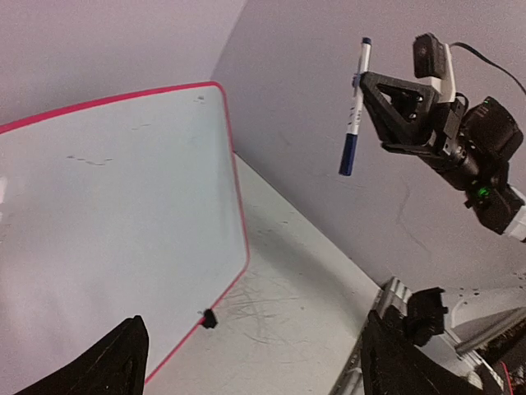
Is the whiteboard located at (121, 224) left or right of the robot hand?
left
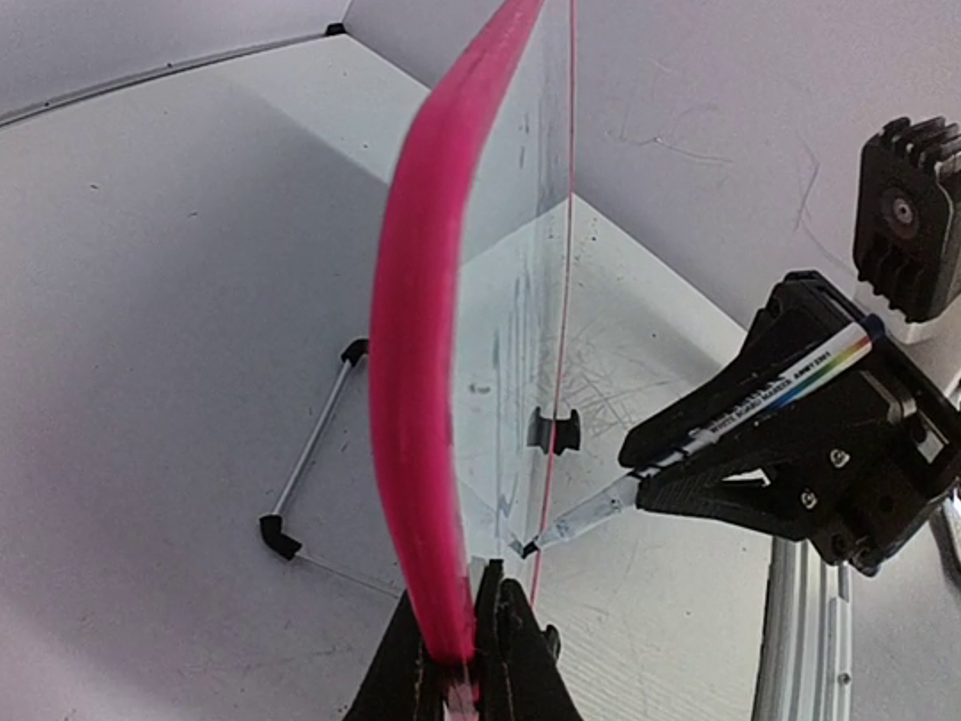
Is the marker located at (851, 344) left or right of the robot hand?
right
